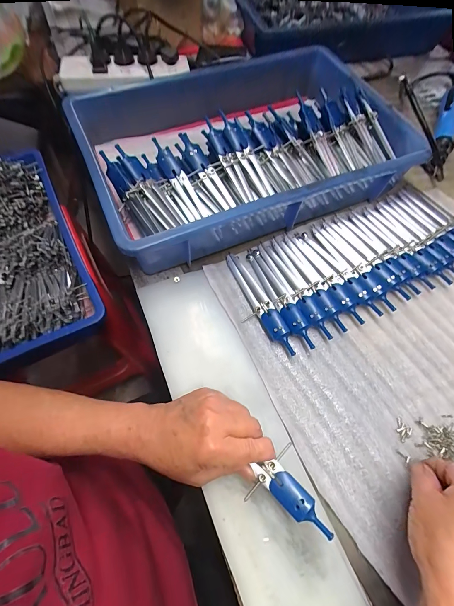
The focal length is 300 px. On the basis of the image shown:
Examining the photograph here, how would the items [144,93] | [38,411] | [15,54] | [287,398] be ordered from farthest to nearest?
1. [15,54]
2. [144,93]
3. [287,398]
4. [38,411]

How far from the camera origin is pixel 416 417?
31.1cm

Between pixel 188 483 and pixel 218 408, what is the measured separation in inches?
2.46

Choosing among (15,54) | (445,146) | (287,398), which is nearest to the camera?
(287,398)

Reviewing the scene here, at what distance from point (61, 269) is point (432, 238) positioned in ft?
1.922

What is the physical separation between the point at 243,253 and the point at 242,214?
69mm

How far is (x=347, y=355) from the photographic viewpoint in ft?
1.114

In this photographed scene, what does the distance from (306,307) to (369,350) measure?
87 mm

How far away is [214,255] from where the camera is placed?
391 mm

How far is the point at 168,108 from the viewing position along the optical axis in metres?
0.469

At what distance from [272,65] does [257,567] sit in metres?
0.669

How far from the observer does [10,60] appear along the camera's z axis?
70.5 cm

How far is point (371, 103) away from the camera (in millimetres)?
430

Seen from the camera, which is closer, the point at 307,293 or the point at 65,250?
the point at 307,293

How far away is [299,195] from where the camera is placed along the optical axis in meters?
0.348

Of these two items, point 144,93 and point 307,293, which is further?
point 144,93

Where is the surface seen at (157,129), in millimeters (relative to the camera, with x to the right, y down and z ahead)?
(-119, -296, 508)

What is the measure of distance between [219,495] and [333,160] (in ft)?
1.477

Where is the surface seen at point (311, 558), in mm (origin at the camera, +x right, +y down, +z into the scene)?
(71, 213, 250)

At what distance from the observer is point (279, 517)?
0.863ft

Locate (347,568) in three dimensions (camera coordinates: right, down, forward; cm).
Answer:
(10.2, 22.4, 25.2)

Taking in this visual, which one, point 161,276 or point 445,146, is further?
point 445,146

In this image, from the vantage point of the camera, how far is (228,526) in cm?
25.6
